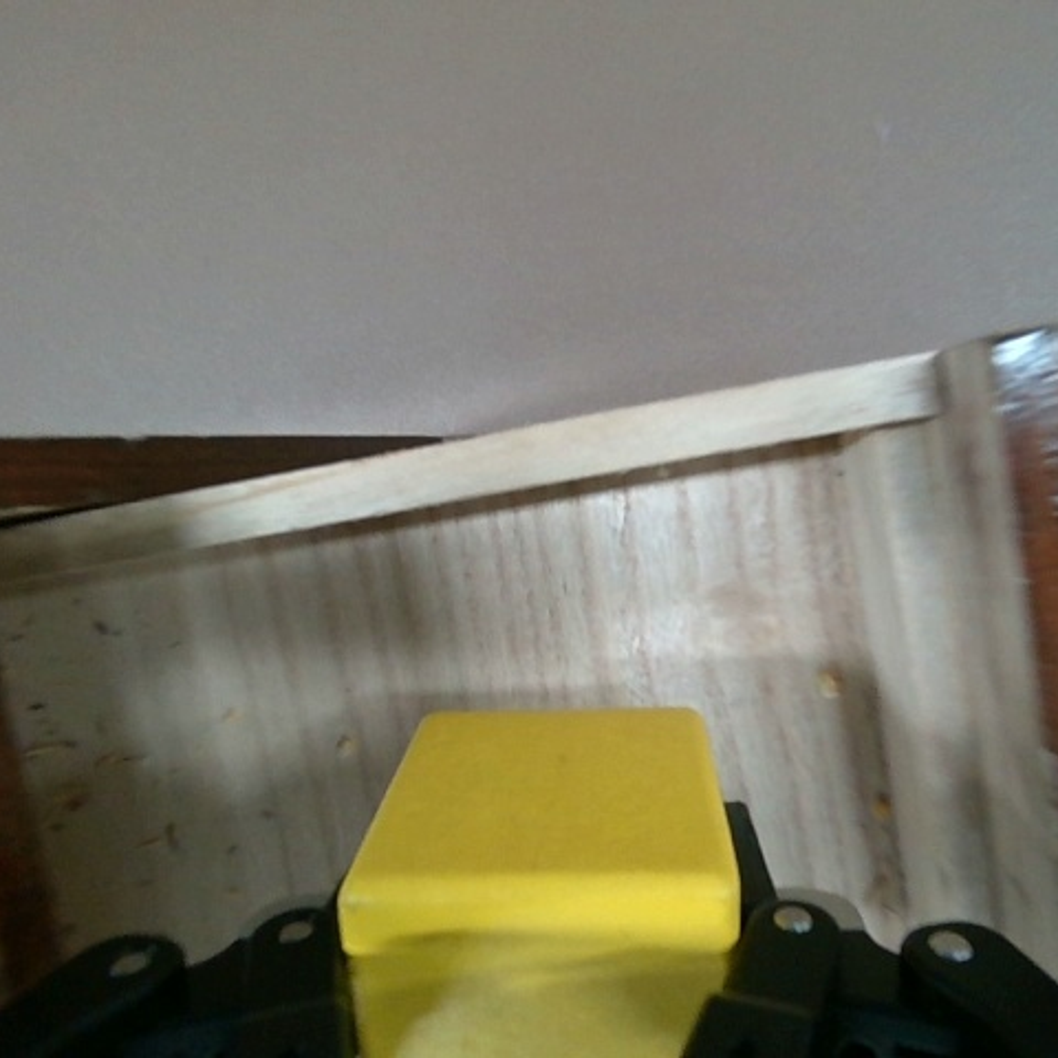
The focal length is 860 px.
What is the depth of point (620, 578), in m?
0.17
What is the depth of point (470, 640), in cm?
17.7
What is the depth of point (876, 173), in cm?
27.8
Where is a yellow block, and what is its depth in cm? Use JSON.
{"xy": [541, 893], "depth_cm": 11.0}
